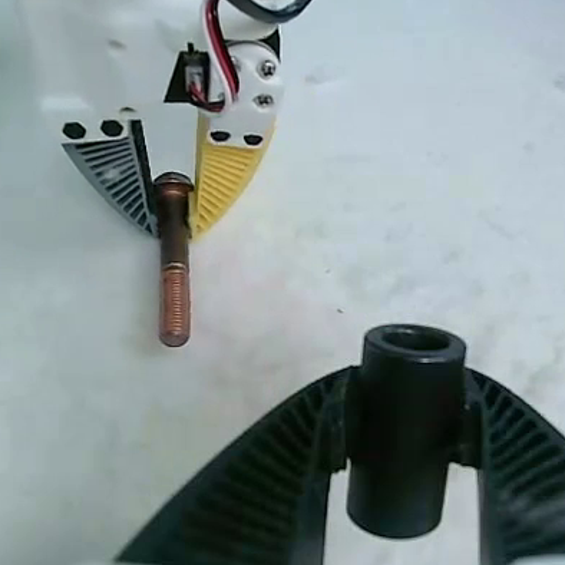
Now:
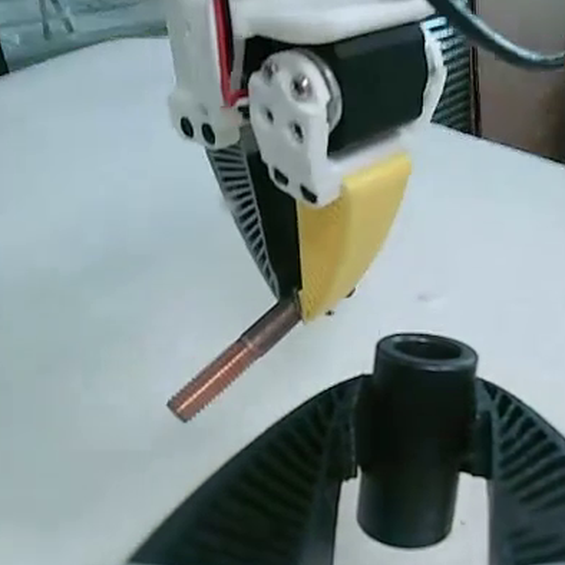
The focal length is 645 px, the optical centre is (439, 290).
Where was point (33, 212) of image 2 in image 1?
out of view
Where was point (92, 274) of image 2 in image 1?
out of view
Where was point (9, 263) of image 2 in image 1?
out of view
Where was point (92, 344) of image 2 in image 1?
out of view
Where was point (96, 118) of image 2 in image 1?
out of view
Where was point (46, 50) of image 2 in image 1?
out of view
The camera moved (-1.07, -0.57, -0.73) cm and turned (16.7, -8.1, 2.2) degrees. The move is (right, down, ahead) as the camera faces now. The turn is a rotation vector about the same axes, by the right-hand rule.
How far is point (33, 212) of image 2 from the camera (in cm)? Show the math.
Same point in image 1: out of view, so can't triangulate
Depth by eye ~ 41.7 cm
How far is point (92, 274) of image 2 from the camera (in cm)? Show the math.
Same point in image 1: out of view, so can't triangulate
Depth by eye ~ 36.2 cm
